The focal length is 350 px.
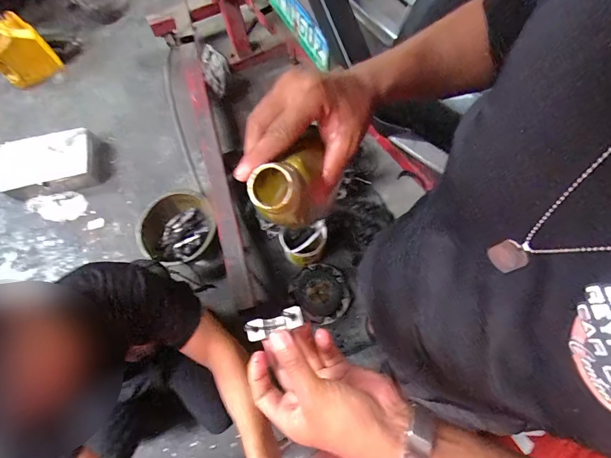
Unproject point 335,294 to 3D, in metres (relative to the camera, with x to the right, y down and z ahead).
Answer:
(0.127, 0.274, 1.477)

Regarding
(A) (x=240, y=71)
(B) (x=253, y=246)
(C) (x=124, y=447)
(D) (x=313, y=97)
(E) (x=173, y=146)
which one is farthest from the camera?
(E) (x=173, y=146)

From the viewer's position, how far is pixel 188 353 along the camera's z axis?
0.727 metres

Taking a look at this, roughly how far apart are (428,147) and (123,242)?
1382mm

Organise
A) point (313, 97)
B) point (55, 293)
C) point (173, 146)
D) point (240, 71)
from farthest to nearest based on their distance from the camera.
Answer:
point (173, 146) → point (240, 71) → point (55, 293) → point (313, 97)

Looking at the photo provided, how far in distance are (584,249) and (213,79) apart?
1.759 m

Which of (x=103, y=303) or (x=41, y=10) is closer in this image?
(x=103, y=303)

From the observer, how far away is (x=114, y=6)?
1.815m

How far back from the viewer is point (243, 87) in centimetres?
168.9

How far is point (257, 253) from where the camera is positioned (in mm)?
1468

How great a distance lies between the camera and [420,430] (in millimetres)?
281

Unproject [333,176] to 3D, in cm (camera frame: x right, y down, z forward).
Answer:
(2.6, -4.9, 32.7)

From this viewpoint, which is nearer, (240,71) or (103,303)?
(103,303)

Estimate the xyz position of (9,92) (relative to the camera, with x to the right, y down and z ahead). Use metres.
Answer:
(-1.632, -0.755, 1.935)

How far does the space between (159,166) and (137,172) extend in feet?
0.353

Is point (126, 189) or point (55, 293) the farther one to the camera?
point (126, 189)

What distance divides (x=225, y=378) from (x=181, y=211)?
102.8 centimetres

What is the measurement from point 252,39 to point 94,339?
4.908 feet

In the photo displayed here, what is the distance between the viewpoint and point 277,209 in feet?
0.945

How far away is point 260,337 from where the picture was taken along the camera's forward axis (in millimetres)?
304

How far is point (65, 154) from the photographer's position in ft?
5.300

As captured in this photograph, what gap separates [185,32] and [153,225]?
3.166ft
